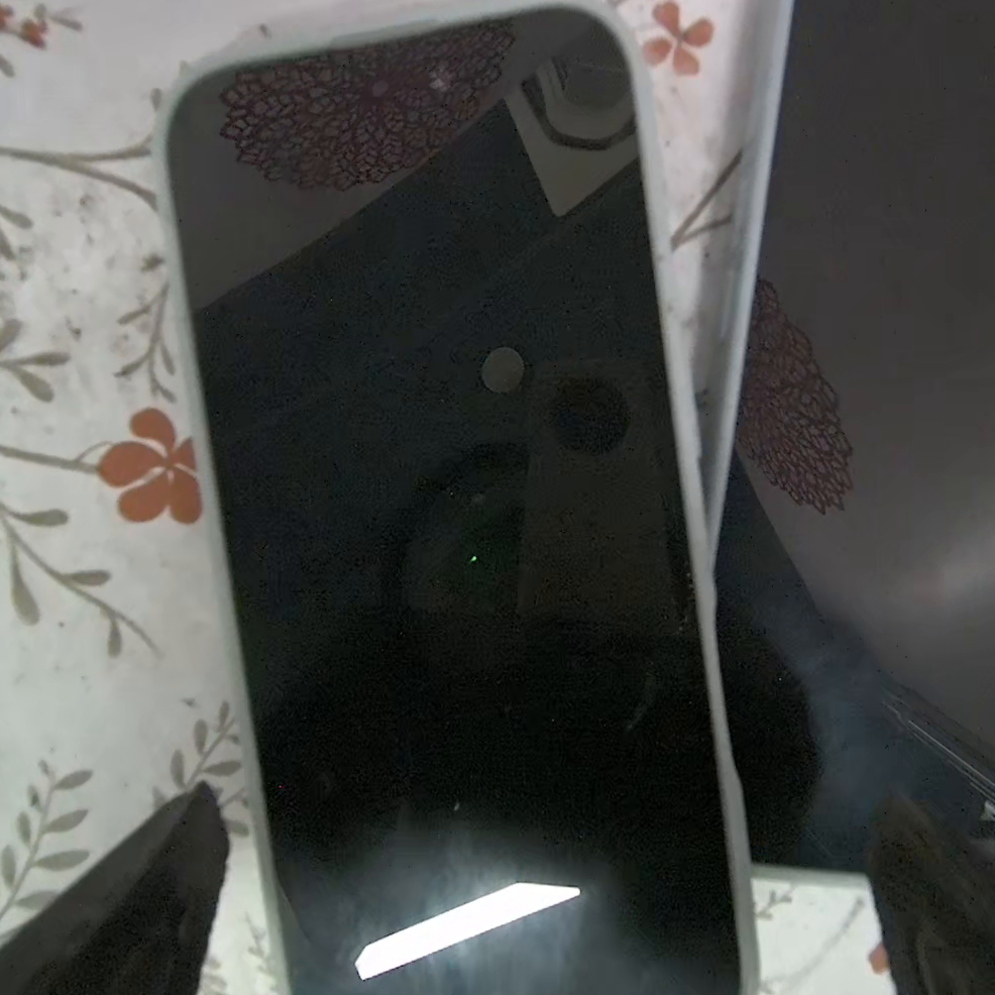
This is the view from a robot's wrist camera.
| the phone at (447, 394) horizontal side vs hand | left |
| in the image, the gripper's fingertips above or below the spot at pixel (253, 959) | above |
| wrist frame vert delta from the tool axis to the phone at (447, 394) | 48 millimetres up |
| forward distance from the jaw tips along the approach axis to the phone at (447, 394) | 34 millimetres |
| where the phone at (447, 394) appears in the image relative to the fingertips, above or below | above |
